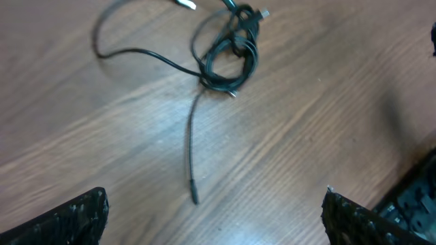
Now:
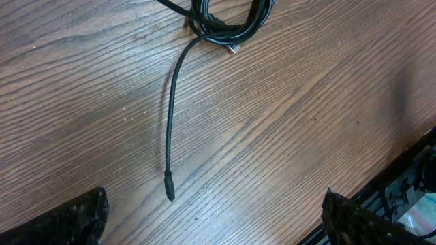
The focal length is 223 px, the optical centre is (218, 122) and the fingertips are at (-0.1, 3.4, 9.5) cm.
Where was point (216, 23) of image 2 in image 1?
[218, 78]
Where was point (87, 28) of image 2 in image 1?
[137, 93]
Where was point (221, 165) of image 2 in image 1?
[236, 182]
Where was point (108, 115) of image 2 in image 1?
[150, 147]
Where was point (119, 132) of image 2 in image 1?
[158, 159]
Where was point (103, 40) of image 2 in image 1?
[147, 99]
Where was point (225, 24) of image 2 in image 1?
[225, 78]
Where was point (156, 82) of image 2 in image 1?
[181, 122]
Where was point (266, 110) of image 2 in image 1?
[267, 135]
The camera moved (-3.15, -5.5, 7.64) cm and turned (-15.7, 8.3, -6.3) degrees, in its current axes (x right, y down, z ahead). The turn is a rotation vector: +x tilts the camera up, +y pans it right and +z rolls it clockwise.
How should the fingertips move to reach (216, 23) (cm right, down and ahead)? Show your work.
Same point in image 1: (218, 78)
Lens distortion: small
Corrected for the turn = (218, 78) rotated by (15.7, -8.3, 6.3) degrees = (193, 7)
Shift in x = 193 − 216 = -23 px
Pixels from centre = 193 − 218 = -25 px
Depth = (focal length × move right − pixels from centre × move ahead) / shift = (223 × (-3.15) − (-25) × 7.64) / (-23) = (-702.45 − (-191)) / (-23) = -511.45 / (-23) = 22.2 cm
Right of the camera = (x − centre x) × depth / focal length = (216 − 218) × 22.2 / 223 = -0.2 cm
Down from the camera = (y − centre y) × depth / focal length = (23 − 122) × 22.2 / 223 = -9.9 cm
From the fingertips = (right, down, depth) − fingertips = (-0.2, -9.9, 22.2) − (-0.1, 3.4, 9.5) = (-0.1, -13.3, 12.7) cm
If I closed now, would that point be between the fingertips? no
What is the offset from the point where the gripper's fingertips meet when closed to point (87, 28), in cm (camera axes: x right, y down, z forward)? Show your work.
Same point in image 1: (137, 93)
Lens distortion: small
Corrected for the turn = (137, 93) rotated by (15.7, -8.3, 6.3) degrees = (97, 10)
Shift in y = 10 − 28 = -18 px
Pixels from centre = 10 − 122 = -112 px
Depth = (focal length × move down − pixels from centre × move ahead) / shift = (223 × (-5.5) − (-112) × 7.64) / (-18) = (-1226.5 − (-855.68)) / (-18) = -370.82 / (-18) = 20.6 cm
Right of the camera ≈ -12.3 cm
Down from the camera ≈ -8.8 cm
From the fingertips = (right, down, depth) − fingertips = (-12.3, -8.8, 20.6) − (-0.1, 3.4, 9.5) = (-12.2, -12.2, 11.1) cm
If I closed now, would that point be between the fingertips? no
